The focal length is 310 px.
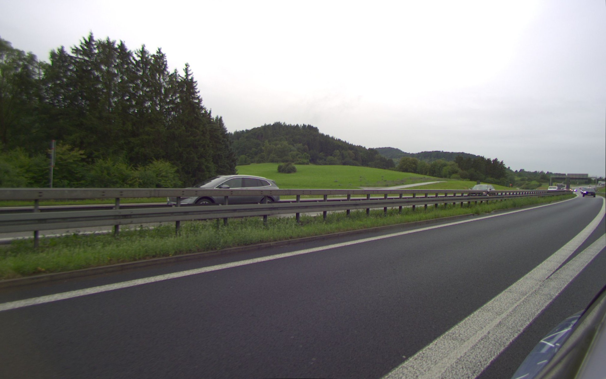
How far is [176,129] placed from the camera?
44.3m

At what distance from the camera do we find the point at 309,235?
8896 millimetres

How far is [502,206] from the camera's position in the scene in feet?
71.3

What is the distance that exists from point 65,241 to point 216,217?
3.09 m

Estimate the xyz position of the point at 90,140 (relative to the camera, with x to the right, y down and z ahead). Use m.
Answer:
(-27.49, -5.81, 41.23)

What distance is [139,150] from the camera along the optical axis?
40.3 metres

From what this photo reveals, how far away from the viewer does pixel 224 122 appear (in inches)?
3039

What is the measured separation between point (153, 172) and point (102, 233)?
30858mm

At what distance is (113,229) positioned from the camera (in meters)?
7.76

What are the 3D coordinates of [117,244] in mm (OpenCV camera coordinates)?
(-3703, 1151, 6413)

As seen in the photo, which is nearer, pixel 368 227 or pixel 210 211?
pixel 210 211

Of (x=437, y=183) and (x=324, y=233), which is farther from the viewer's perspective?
(x=437, y=183)

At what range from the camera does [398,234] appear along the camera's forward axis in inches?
389

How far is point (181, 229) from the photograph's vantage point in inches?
319

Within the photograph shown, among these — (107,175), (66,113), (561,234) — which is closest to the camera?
(561,234)

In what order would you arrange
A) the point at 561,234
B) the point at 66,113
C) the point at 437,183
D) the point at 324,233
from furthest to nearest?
1. the point at 437,183
2. the point at 66,113
3. the point at 561,234
4. the point at 324,233

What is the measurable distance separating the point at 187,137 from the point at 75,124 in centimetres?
1438

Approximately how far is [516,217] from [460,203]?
3.51 meters

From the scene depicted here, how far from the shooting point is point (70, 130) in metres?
41.2

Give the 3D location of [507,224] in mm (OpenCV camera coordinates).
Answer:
(8466, 1505, 12720)

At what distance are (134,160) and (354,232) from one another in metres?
40.3

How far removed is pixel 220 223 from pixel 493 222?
1149cm

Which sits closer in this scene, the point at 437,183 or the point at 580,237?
the point at 580,237
